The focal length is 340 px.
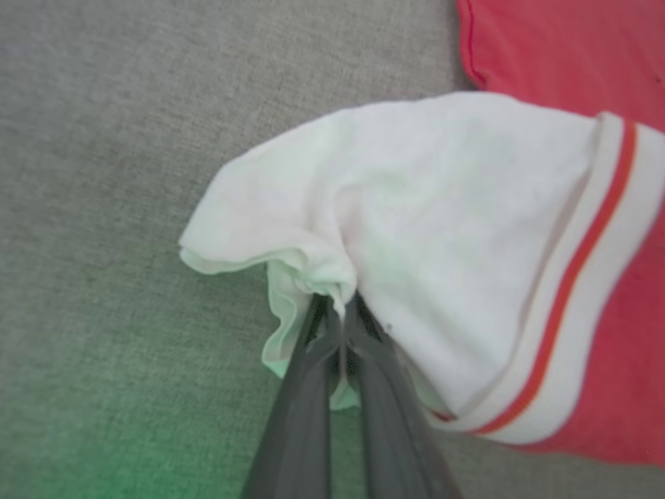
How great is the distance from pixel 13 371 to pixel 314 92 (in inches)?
4.30

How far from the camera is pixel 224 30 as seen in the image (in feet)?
0.346

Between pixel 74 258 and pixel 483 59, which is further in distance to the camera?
pixel 483 59

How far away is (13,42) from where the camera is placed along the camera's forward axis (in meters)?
0.092

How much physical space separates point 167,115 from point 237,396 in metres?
0.079

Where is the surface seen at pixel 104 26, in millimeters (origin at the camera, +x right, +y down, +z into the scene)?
(-68, -66, 98)

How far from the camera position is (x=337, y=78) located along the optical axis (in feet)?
0.355

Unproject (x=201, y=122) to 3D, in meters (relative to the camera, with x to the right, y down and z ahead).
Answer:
(-0.038, -0.036, 0.097)

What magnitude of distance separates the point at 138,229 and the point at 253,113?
0.046 m

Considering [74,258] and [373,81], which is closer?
[74,258]

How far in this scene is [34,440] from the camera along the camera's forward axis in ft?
0.271

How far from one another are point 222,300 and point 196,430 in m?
0.033

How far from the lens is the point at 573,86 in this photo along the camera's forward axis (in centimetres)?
13.7

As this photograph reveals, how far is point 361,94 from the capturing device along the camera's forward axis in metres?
0.108

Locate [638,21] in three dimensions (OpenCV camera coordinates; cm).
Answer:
(15.2, -11.3, 15.4)

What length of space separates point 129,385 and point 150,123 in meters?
0.069

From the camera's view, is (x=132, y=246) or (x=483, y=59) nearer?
(x=132, y=246)

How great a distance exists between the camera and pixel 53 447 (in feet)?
0.273

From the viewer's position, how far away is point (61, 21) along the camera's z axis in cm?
9.7

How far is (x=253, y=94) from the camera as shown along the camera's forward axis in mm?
102
